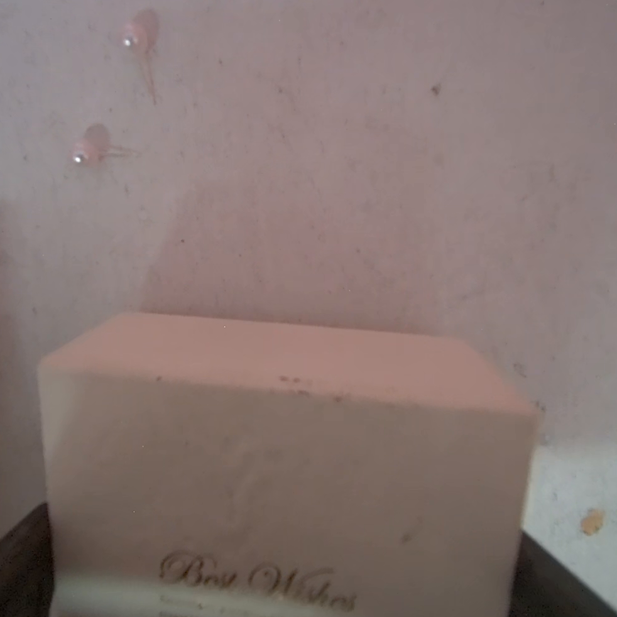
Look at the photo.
Judging by the photo, is the box at (x=285, y=570) more to the left or more to the right than the tiny white pearl earring at (x=139, y=36)?
Answer: right
In the image, to move the box at (x=285, y=570) to the tiny white pearl earring at (x=139, y=36), is the direction down or up?
Answer: up
